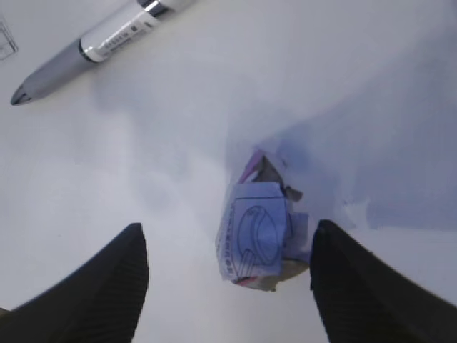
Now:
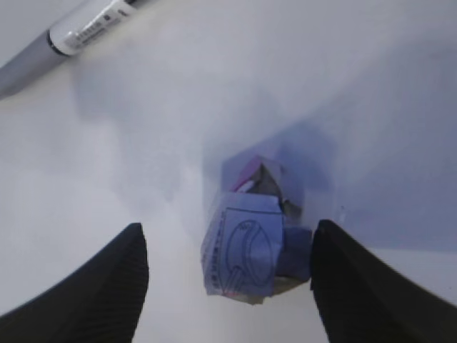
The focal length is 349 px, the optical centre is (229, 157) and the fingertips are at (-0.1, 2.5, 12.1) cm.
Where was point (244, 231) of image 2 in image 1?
[252, 216]
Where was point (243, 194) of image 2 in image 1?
[249, 183]
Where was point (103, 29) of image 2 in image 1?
[129, 39]
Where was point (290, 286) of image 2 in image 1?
[299, 270]
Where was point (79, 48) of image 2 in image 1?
[107, 56]
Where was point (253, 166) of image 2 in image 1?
[256, 157]
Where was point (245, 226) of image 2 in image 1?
[252, 211]
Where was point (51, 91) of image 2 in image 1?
[77, 95]
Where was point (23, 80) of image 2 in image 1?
[54, 84]
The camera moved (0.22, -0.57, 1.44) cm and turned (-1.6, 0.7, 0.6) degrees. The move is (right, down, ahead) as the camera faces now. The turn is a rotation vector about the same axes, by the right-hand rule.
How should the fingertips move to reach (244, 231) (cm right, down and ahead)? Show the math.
Same point in image 1: (252, 216)
Lens distortion: small
With the camera's turn undone = (252, 216) rotated by (1.6, -0.7, -0.6) degrees = (248, 206)
Disparity in y = 206 − 231 = -25 px
Pixels from centre = 206 − 157 = 49 px
Depth = (focal length × move down − pixels from centre × move ahead) / disparity = (349 × (-0.57) − 49 × 1.44) / (-25) = (-198.93 − 70.56) / (-25) = -269.49 / (-25) = 10.8 cm
Right of the camera = (x − centre x) × depth / focal length = (244 − 229) × 10.8 / 349 = 0.5 cm
Down from the camera = (y − centre y) × depth / focal length = (231 − 157) × 10.8 / 349 = 2.3 cm
From the fingertips = (right, down, depth) − fingertips = (0.5, 2.3, 10.8) − (-0.1, 2.5, 12.1) = (0.6, -0.2, -1.3) cm
Would closing now pinch that exact spot? yes
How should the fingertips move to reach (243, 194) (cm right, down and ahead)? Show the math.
Same point in image 1: (249, 183)
Lens distortion: small
With the camera's turn undone = (249, 183) rotated by (1.6, -0.7, -0.6) degrees = (245, 173)
Disparity in y = 173 − 194 = -21 px
Pixels from centre = 173 − 157 = 16 px
Depth = (focal length × move down − pixels from centre × move ahead) / disparity = (349 × (-0.57) − 16 × 1.44) / (-21) = (-198.93 − 23.04) / (-21) = -221.97 / (-21) = 10.6 cm
Right of the camera = (x − centre x) × depth / focal length = (243 − 229) × 10.6 / 349 = 0.4 cm
Down from the camera = (y − centre y) × depth / focal length = (194 − 157) × 10.6 / 349 = 1.1 cm
From the fingertips = (right, down, depth) − fingertips = (0.4, 1.1, 10.6) − (-0.1, 2.5, 12.1) = (0.5, -1.4, -1.5) cm
Would closing now pinch that exact spot? no
